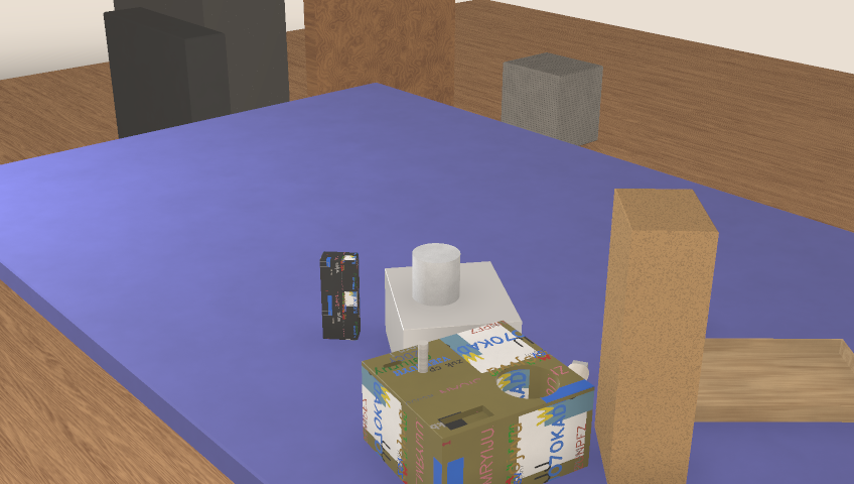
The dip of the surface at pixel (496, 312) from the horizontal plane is 0 degrees.
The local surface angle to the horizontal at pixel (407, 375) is 0 degrees.
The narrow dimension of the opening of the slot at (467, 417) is 1.5 centimeters.
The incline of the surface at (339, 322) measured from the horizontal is 90 degrees.
